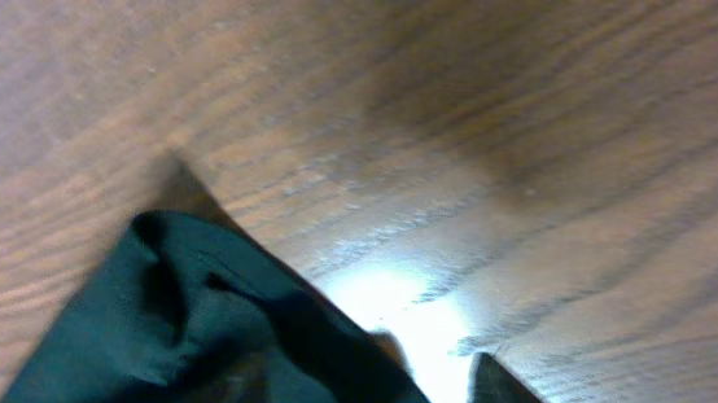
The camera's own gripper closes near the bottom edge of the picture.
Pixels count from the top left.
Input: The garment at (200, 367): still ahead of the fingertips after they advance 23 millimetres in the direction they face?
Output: Yes
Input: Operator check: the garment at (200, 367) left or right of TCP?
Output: Left
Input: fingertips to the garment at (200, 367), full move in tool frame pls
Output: 67 millimetres left, 45 millimetres down and 54 millimetres forward
